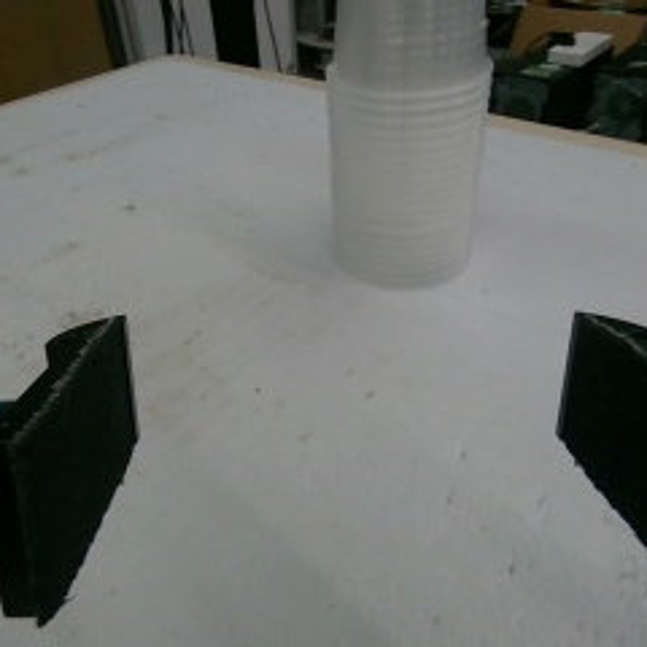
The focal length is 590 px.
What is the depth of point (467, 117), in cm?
23.7
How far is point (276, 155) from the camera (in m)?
0.42
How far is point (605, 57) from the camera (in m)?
1.48
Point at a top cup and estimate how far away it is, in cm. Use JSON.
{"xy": [411, 41], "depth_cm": 21.6}
